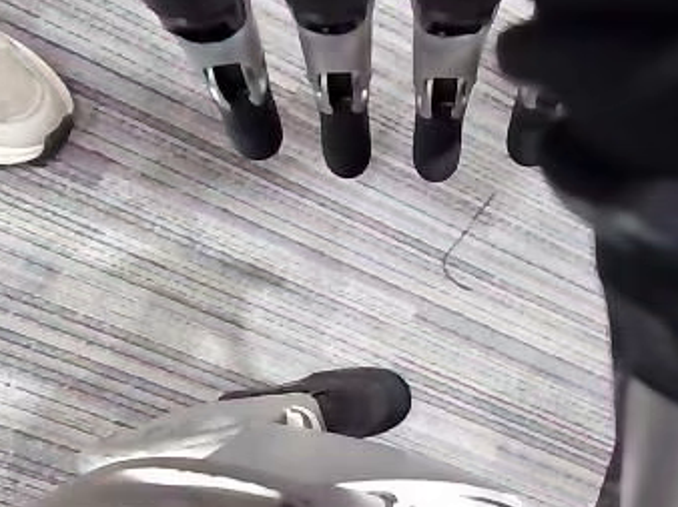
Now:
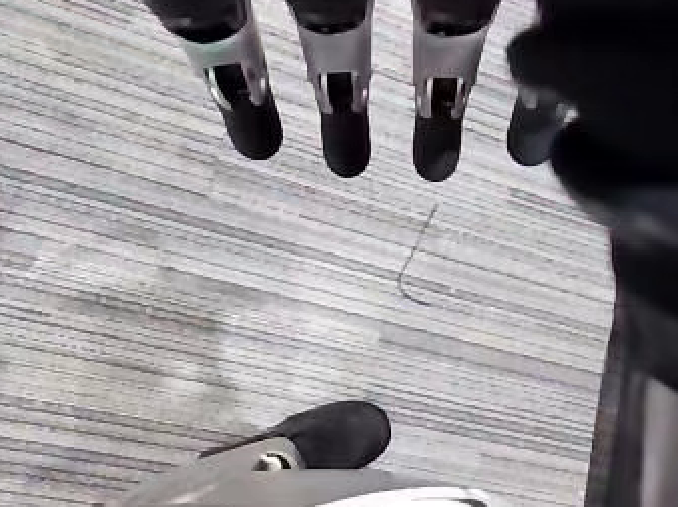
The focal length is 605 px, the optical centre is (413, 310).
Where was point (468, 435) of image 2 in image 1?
[487, 426]
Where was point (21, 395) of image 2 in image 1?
[65, 306]
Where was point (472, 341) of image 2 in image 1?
[506, 334]
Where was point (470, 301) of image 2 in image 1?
[511, 294]
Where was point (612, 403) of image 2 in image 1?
hidden
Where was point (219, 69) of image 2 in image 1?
on the gripper
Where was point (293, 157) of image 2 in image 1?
hidden
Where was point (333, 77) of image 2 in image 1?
on the gripper
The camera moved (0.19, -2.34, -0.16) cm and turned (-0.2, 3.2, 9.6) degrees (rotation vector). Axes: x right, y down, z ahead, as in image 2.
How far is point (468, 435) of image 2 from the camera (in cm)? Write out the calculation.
Match in image 1: (487, 426)
Lens distortion: small
With the camera's turn undone = (487, 426) rotated by (0.2, -3.2, -9.6) degrees = (471, 412)
Shift in y = 412 - 435 = -23 px
Pixels from centre = 412 - 310 = 102 px
Depth = (focal length * move down - pixels from centre * move ahead) / shift = (605 * (-2.34) - 102 * (-0.16)) / (-23) = (-1415.7 - (-16.32)) / (-23) = -1399.38 / (-23) = 60.8 cm
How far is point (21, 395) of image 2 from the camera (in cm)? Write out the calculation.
Match in image 1: (65, 306)
Lens distortion: small
With the camera's turn undone = (65, 306) rotated by (0.2, -3.2, -9.6) degrees = (23, 367)
Shift in y = 367 - 395 = -28 px
Pixels from centre = 367 - 310 = 57 px
Depth = (focal length * move down - pixels from centre * move ahead) / shift = (605 * (-2.34) - 57 * (-0.16)) / (-28) = (-1415.7 - (-9.12)) / (-28) = -1406.58 / (-28) = 50.2 cm
